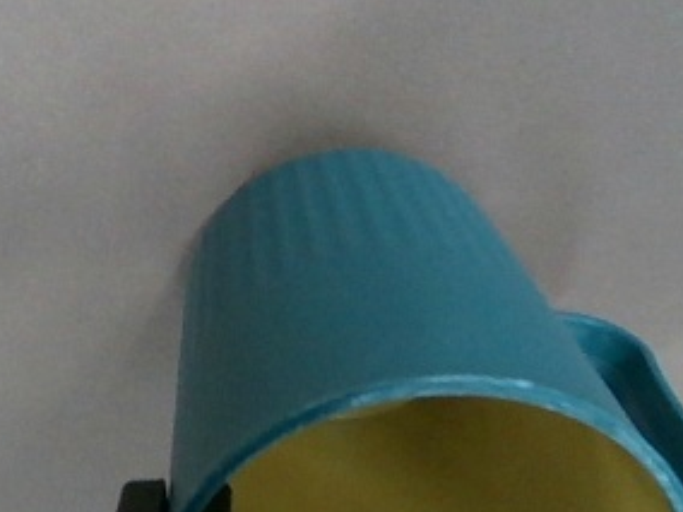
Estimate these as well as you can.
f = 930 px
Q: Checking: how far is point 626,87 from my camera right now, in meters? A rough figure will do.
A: 0.22 meters
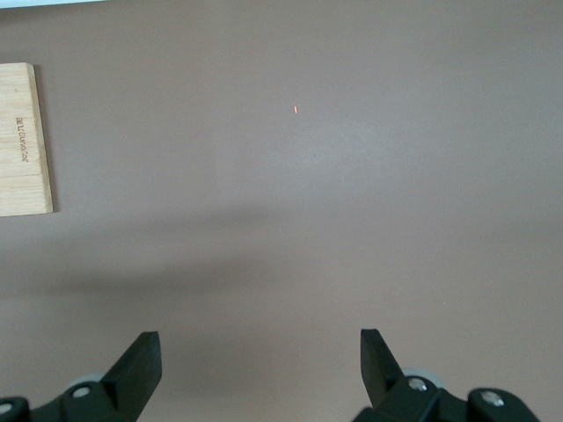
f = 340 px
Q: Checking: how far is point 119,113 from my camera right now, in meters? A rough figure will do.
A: 0.55 meters
